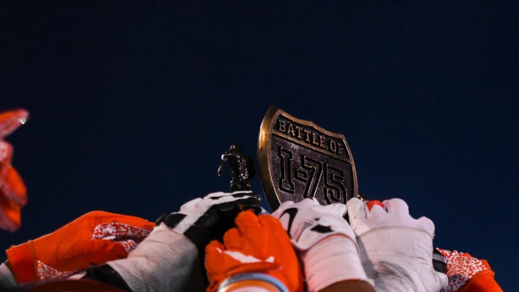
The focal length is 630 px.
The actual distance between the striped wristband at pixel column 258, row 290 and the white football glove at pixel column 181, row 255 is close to 16 centimetres.
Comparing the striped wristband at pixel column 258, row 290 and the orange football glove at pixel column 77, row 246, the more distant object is the orange football glove.
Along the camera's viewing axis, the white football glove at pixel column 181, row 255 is 71 centimetres out.
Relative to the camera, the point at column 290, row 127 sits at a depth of 112 centimetres.
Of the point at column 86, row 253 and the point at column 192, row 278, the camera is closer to the point at column 192, row 278.
